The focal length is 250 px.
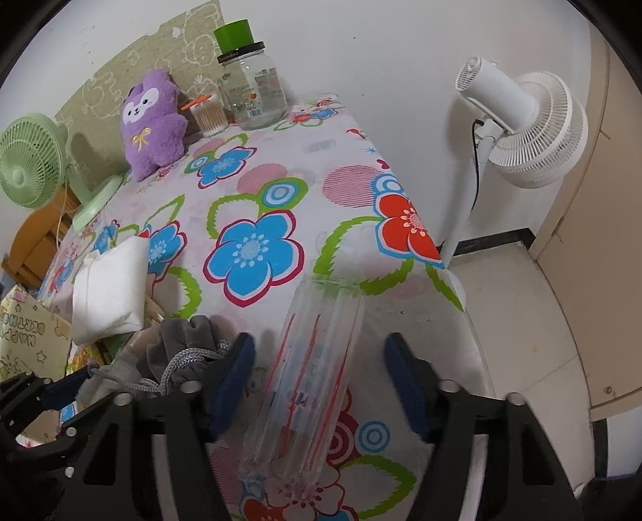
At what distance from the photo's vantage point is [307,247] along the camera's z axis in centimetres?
16.9

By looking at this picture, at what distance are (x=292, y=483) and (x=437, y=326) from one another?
11.2 centimetres

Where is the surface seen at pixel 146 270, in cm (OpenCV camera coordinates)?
(-11.7, -0.3, 13.8)

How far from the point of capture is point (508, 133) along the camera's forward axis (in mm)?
316

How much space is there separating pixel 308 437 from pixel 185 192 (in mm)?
288

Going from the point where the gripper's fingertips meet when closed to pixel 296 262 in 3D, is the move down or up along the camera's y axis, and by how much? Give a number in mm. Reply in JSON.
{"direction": "up", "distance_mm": 44}

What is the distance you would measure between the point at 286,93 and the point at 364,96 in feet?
0.533

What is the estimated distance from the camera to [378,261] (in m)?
0.152

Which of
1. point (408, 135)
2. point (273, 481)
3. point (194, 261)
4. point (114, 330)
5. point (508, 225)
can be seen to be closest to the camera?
point (273, 481)

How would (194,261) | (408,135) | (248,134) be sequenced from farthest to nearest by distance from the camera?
(408,135) > (248,134) > (194,261)

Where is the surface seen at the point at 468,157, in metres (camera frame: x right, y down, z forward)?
(0.418, -0.328, 0.546)

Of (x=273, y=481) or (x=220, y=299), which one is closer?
(x=273, y=481)

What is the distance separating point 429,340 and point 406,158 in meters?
0.568

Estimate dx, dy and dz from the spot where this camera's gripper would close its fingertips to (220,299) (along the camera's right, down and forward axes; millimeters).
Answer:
(-68, -19, 29)

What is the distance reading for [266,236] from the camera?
0.603 feet

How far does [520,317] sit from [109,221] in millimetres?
1287

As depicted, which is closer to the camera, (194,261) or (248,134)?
(194,261)

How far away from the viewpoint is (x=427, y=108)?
1.436 feet

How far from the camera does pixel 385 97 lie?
1.375ft

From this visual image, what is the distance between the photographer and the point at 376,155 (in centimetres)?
22.5

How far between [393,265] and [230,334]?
109mm

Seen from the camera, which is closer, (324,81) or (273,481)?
(273,481)

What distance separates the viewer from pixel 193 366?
0.098 metres

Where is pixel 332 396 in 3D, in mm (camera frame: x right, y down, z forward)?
(6, 56, 104)

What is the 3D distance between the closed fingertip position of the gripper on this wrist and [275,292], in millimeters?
45

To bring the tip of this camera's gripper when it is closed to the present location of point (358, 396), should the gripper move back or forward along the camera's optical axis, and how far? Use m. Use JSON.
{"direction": "back", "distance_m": 0.020}

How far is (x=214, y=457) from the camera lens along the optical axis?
3.92 inches
